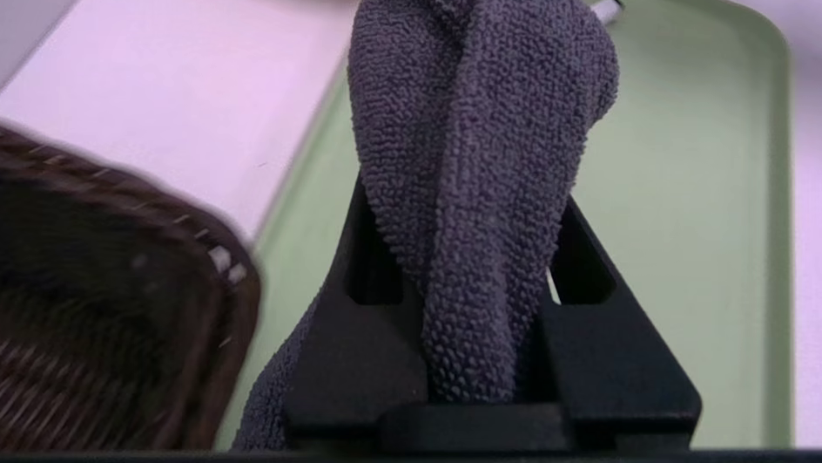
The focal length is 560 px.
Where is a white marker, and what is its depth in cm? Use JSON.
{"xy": [611, 3], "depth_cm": 36.3}
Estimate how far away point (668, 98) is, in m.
0.353
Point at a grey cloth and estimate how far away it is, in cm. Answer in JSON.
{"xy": [484, 64], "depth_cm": 8.4}
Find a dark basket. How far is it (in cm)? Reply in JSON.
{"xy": [54, 289], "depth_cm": 23.9}
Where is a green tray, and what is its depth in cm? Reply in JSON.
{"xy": [681, 187], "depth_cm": 32.5}
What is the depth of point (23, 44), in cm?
30.6
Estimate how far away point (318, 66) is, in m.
0.333
